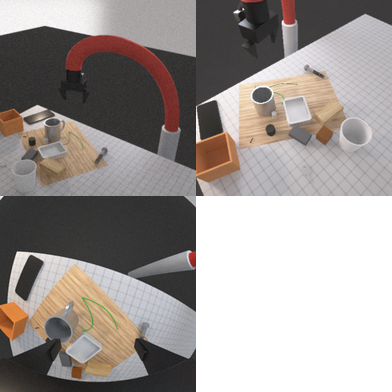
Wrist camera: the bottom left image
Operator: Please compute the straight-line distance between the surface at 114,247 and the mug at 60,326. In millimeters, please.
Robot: 1076 millimeters
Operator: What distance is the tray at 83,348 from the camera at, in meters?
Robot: 0.285 meters
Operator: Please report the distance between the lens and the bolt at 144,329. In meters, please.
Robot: 0.269 meters
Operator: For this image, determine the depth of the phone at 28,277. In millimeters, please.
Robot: 256 millimeters
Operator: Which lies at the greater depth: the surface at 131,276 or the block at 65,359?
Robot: the surface at 131,276
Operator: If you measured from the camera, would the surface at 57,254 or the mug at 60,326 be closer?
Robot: the mug at 60,326
